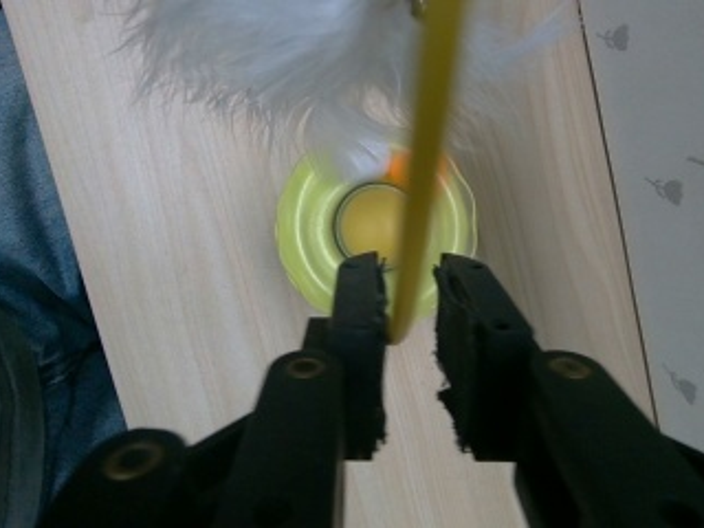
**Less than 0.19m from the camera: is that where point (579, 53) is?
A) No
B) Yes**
A)

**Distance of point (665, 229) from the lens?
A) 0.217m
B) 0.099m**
A)

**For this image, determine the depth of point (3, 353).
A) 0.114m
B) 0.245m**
B)

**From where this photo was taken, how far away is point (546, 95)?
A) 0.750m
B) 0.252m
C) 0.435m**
B)

